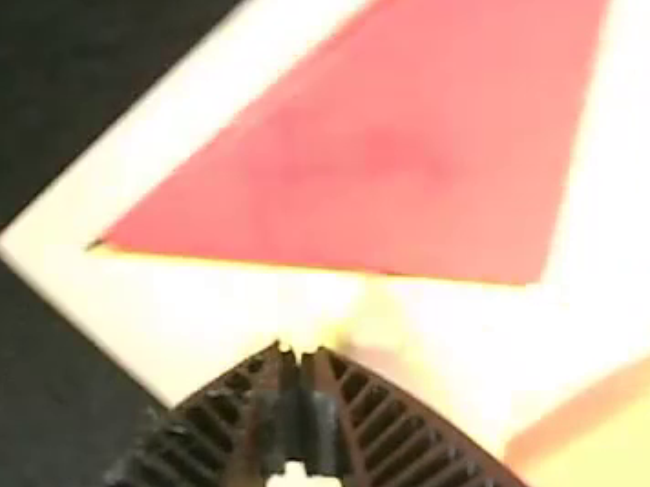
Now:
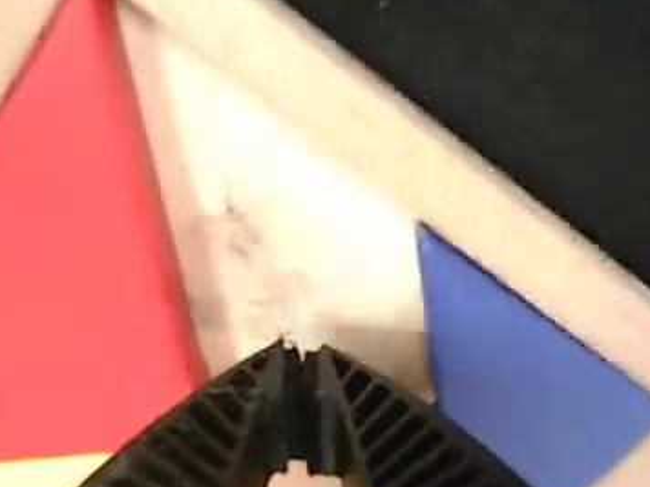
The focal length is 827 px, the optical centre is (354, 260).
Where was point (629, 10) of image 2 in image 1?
out of view
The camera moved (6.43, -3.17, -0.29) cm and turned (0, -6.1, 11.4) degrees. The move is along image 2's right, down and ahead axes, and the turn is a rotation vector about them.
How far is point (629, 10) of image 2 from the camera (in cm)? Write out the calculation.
In image 1: out of view, so can't triangulate
Depth by eye ≈ 10.6 cm
